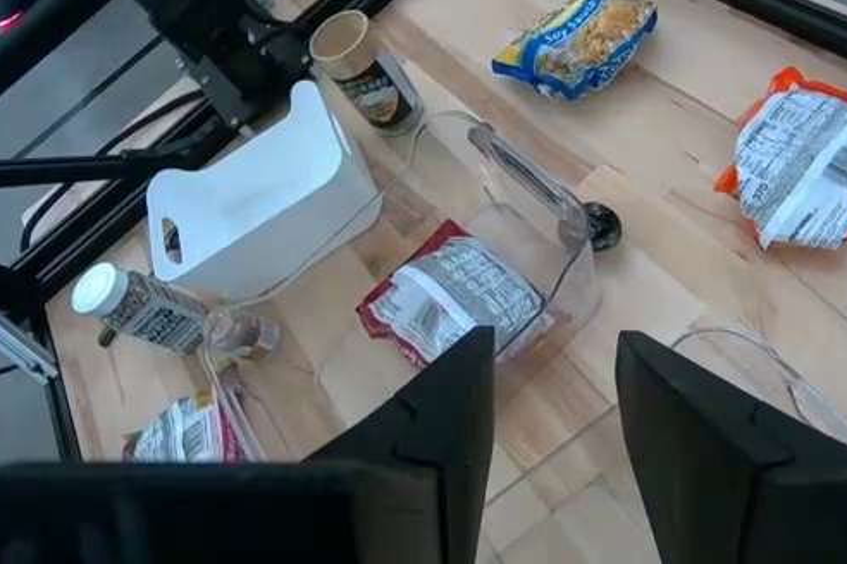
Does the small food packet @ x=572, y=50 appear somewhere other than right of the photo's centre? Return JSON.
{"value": "no"}
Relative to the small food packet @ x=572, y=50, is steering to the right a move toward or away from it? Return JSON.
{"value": "toward"}
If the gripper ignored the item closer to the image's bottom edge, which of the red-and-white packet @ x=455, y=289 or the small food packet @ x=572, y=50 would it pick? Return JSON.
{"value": "the small food packet"}
